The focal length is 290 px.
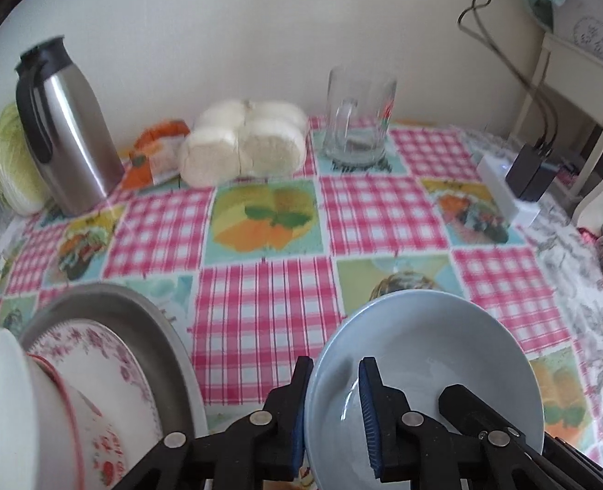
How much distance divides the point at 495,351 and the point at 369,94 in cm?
28.0

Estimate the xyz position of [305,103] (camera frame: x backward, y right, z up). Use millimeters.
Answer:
(-473, 1, 260)

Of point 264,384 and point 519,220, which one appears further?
point 519,220

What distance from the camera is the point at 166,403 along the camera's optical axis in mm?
131

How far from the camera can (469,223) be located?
284 mm

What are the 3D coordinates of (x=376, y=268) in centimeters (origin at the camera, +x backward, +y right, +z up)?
(-24.9, 6.8, -2.1)

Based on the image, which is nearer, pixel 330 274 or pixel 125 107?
pixel 330 274

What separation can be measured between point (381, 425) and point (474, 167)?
1.381 feet

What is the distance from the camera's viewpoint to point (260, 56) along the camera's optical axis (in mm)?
397

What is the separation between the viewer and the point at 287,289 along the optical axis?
0.240 m

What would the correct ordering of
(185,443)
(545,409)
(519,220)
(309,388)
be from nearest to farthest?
(185,443), (309,388), (545,409), (519,220)

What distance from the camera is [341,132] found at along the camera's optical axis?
0.293 meters

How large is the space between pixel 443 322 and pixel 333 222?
0.169 meters

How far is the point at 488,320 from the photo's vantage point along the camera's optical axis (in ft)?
0.385

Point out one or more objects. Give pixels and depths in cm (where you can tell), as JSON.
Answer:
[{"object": "pale blue bowl", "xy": [426, 380], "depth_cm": 13.1}, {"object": "metal tray", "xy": [144, 315], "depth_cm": 16.5}, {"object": "steel flask", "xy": [68, 131]}, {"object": "floral plate", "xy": [112, 380], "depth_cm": 15.7}]

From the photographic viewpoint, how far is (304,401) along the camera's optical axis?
89mm

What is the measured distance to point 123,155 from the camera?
0.435 metres

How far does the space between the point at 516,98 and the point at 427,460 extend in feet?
2.261
